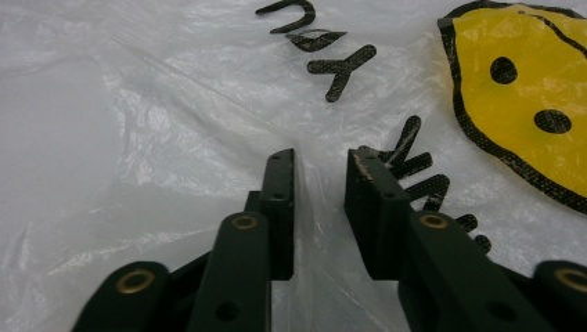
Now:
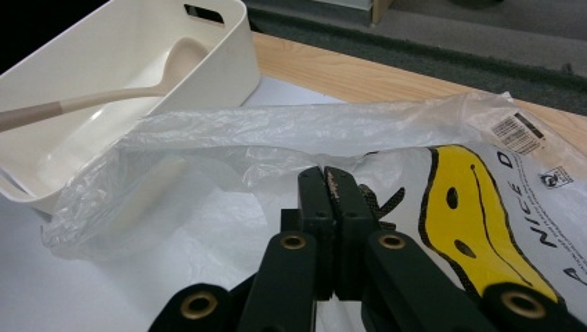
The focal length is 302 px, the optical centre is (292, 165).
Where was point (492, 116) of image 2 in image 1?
out of view
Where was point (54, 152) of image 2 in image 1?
out of view
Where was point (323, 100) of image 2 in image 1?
out of view
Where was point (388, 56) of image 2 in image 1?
out of view
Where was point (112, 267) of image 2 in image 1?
out of view
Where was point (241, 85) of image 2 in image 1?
out of view
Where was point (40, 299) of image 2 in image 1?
out of view
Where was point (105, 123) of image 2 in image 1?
out of view
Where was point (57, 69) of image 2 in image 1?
out of view
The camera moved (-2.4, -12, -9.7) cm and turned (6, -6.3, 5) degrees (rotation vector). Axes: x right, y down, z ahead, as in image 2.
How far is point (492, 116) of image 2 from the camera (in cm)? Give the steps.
In image 1: out of view, so can't triangulate
Depth ≈ 28.3 cm
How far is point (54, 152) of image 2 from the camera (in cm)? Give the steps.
In image 1: out of view, so can't triangulate
Depth ≈ 37.2 cm
